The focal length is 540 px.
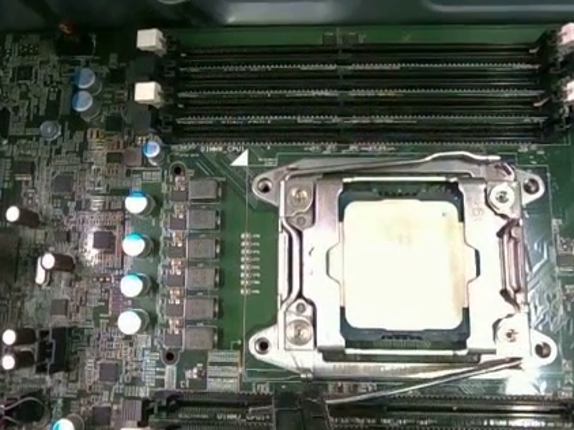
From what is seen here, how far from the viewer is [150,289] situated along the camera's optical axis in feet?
0.622

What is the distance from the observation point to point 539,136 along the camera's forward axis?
19.3 cm

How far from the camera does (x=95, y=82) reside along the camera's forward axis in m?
0.196

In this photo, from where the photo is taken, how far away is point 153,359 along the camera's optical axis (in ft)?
0.610

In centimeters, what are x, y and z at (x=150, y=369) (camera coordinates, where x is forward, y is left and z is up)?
(18.5, 4.7, -5.3)

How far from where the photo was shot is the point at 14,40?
20.6 centimetres

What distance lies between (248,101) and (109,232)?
6.9 cm

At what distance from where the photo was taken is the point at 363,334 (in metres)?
0.181

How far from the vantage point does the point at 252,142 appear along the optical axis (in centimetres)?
19.7

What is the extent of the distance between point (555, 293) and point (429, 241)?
48 millimetres

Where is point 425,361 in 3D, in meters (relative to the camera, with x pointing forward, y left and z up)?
(0.181, -0.046, -0.049)

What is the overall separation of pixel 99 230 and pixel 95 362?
0.046 m

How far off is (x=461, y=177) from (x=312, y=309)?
69mm

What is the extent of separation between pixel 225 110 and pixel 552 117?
0.115m

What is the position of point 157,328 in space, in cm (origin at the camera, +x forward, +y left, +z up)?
(18.8, 4.6, -4.0)

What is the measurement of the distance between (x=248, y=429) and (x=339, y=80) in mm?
125

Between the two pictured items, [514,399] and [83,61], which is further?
[83,61]

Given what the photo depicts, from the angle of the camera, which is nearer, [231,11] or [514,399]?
[514,399]

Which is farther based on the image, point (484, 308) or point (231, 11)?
point (231, 11)

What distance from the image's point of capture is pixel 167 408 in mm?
174

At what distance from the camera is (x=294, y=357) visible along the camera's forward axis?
0.183m
